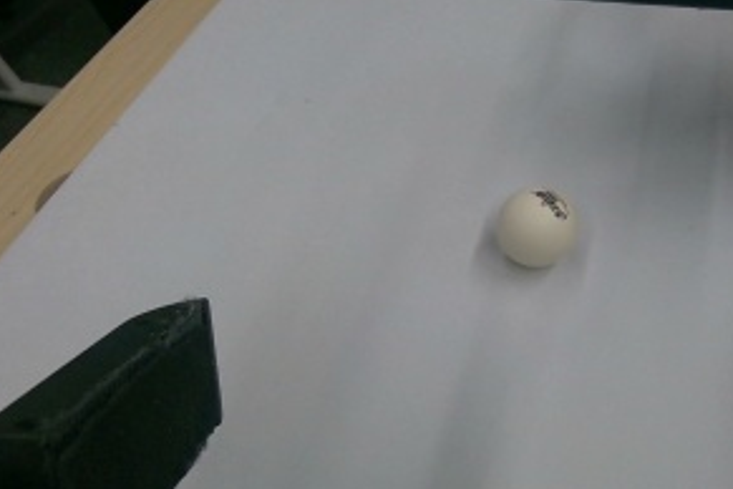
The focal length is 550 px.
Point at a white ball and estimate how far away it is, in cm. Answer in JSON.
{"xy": [537, 215], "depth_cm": 26.1}
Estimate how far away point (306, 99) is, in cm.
38.2
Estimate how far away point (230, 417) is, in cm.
26.0
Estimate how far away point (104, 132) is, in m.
0.406
